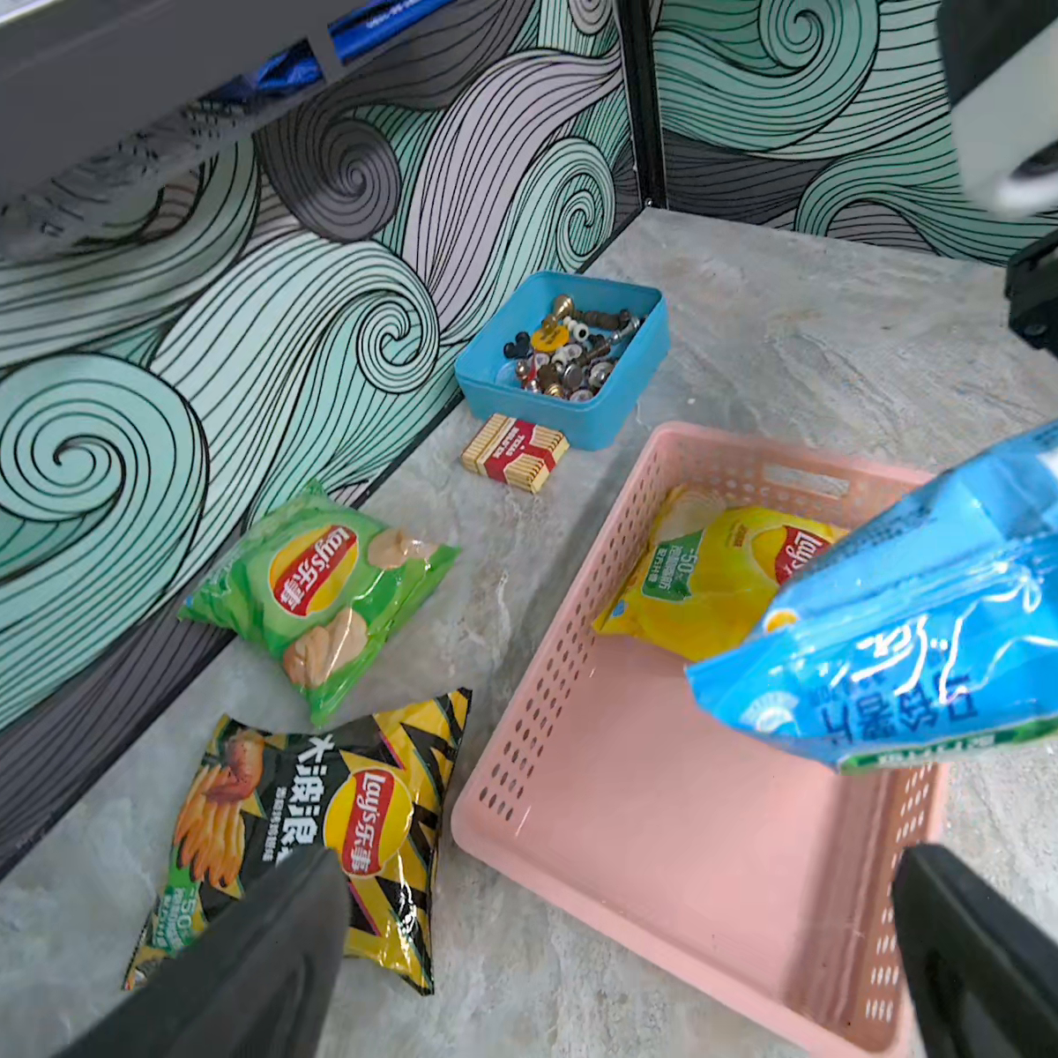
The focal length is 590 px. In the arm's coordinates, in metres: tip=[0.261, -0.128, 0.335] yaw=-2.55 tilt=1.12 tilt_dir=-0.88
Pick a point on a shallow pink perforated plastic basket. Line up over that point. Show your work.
Shallow pink perforated plastic basket: at (694, 839)
Going straight down, the gripper lands at: (724, 971)
Offset right in the image ≈ -0.016 m
Offset up in the image ≈ 0.072 m
Image right, in the arm's axes = (cos(yaw), sin(yaw)) = (cos(-2.55), sin(-2.55)) = (-0.830, -0.558)
Image up, in the arm's axes = (-sin(yaw), cos(yaw)) = (0.558, -0.830)
Move = offset right · image right + offset up · image up = -0.016 · (-0.830, -0.558) + 0.072 · (0.558, -0.830) = (0.053, -0.051) m
New position = tip + move = (0.261, -0.128) + (0.053, -0.051) = (0.314, -0.179) m
Length of the move = √(0.053² + (-0.051)²) = 0.074 m
Lined up to begin with (within 0.02 m)? 0.074 ≥ 0.02, so no
